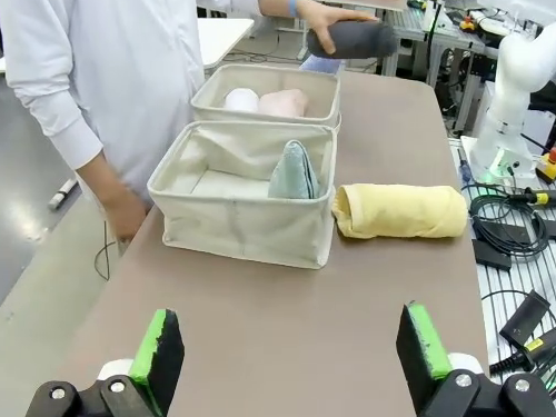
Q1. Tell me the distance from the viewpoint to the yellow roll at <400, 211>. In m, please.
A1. about 0.647 m

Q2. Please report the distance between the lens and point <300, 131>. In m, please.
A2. about 0.715 m

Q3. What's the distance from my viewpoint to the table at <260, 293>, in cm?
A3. about 59.7 cm

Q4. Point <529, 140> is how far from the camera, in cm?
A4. about 216.0 cm

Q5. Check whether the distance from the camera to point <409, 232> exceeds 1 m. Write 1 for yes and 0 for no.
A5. 0

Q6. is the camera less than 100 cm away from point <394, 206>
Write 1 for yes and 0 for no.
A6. 1

